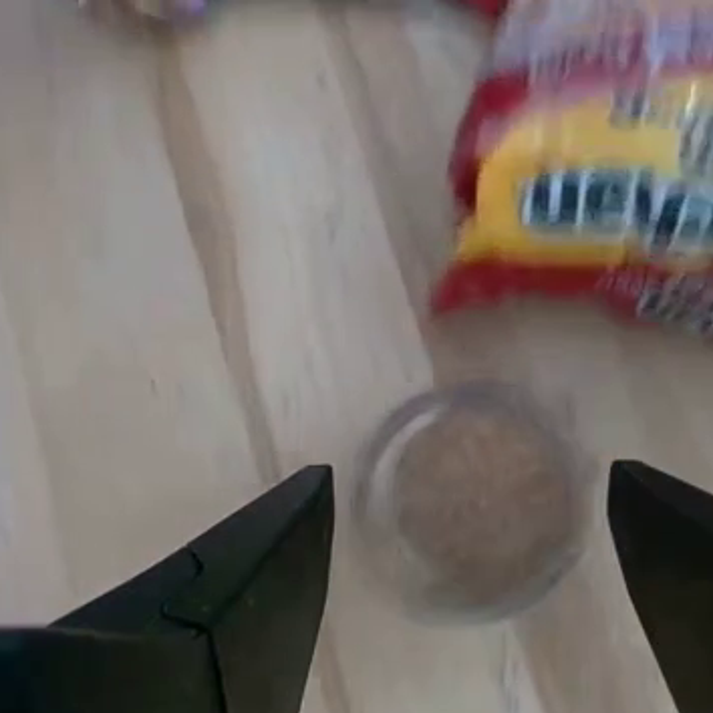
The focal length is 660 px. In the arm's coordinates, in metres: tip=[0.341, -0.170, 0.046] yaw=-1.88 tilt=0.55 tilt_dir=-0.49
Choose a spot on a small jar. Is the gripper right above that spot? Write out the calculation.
Small jar: pixel (476, 490)
Spot straight below the gripper: (427, 488)
Gap right in the picture ≈ 0.012 m
Gap up in the picture ≈ 0.000 m
Picture right, in the arm's axes = (cos(yaw), sin(yaw)) = (cos(-1.88), sin(-1.88)) = (-0.304, -0.953)
Picture up, in the arm's axes = (-sin(yaw), cos(yaw)) = (0.953, -0.304)
Move = gap right × picture right + gap up × picture up = 0.012 × (-0.304, -0.953) + 0.000 × (0.953, -0.304) = (-0.004, -0.011) m
Goal = tip + move = (0.341, -0.170) + (-0.004, -0.011) = (0.337, -0.181) m
Length of the move = √((-0.004)² + (-0.011)²) = 0.012 m
Lined up (within 0.02 m)? 0.012 < 0.02, so yes
